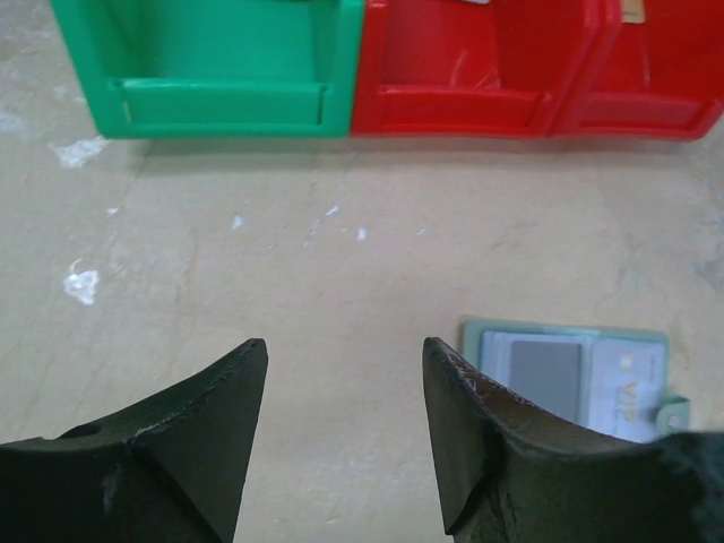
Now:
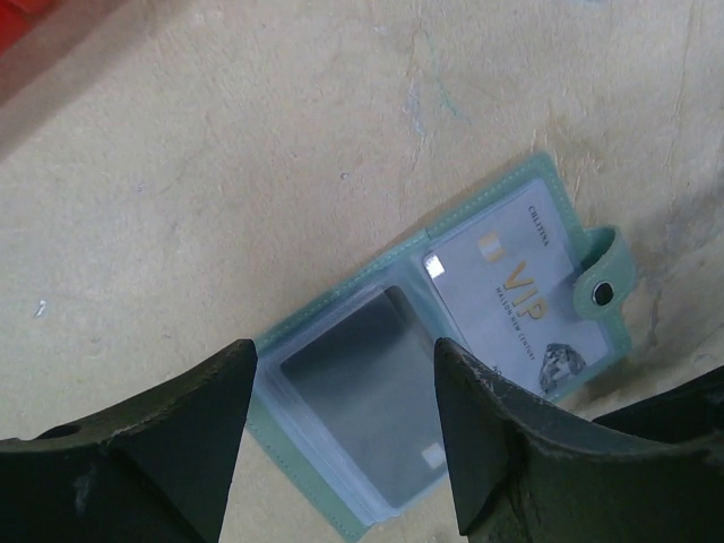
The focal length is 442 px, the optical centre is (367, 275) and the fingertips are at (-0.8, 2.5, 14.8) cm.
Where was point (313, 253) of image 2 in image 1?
[545, 303]
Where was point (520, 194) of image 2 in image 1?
[651, 346]
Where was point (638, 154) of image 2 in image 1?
[705, 373]
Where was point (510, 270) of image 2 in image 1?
[629, 382]
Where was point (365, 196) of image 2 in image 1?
[581, 296]
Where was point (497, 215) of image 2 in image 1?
[636, 348]
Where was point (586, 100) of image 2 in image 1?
[692, 328]
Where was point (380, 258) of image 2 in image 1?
[571, 329]
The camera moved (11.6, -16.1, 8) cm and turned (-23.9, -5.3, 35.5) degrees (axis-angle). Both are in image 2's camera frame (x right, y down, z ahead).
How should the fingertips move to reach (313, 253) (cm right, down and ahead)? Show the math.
Match in image 1: (545, 303)
Lens distortion: small
Without the rotation = (545, 303) rotated by (23.9, 5.3, -35.5) degrees = (536, -25)
Disparity in y = -25 - 253 = -278 px
Pixels from centre = -25 - 275 = -300 px
Depth = (focal length * move down - pixels from centre * move ahead) / disparity = (442 * (-16.1) - (-300) * 8) / (-278) = (-7116.2 - (-2400)) / (-278) = -4716.2 / (-278) = 17.0 cm
Right of the camera = (x - centre x) * depth / focal length = (313 - 367) * 17.0 / 442 = -2.1 cm
Down from the camera = (y - centre y) * depth / focal length = (253 - 275) * 17.0 / 442 = -0.8 cm
From the fingertips = (right, down, depth) - fingertips = (-2.1, -0.8, 17.0) - (-0.8, 2.5, 14.8) = (-1.3, -3.3, 2.2) cm
Is that point where the fingertips would close? no
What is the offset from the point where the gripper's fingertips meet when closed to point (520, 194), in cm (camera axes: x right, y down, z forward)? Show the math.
Match in image 1: (651, 346)
Lens distortion: small
Without the rotation = (651, 346) rotated by (23.9, 5.3, -35.5) degrees = (672, -62)
Disparity in y = -62 - 194 = -256 px
Pixels from centre = -62 - 275 = -337 px
Depth = (focal length * move down - pixels from centre * move ahead) / disparity = (442 * (-16.1) - (-337) * 8) / (-256) = (-7116.2 - (-2696)) / (-256) = -4420.2 / (-256) = 17.3 cm
Right of the camera = (x - centre x) * depth / focal length = (520 - 367) * 17.3 / 442 = 6.0 cm
Down from the camera = (y - centre y) * depth / focal length = (194 - 275) * 17.3 / 442 = -3.2 cm
From the fingertips = (right, down, depth) - fingertips = (6.0, -3.2, 17.3) - (-0.8, 2.5, 14.8) = (6.8, -5.7, 2.5) cm
Is that point where the fingertips would close? no
